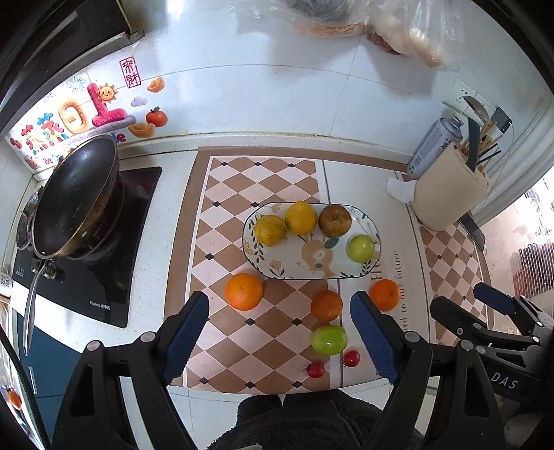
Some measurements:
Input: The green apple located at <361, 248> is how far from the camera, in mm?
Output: 360 mm.
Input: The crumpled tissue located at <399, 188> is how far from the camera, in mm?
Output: 493 mm.
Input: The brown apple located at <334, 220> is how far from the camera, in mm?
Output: 375 mm.
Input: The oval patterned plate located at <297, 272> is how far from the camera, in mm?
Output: 381 mm.
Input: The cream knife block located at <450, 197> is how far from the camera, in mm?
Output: 360 mm.
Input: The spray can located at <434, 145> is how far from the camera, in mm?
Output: 402 mm.
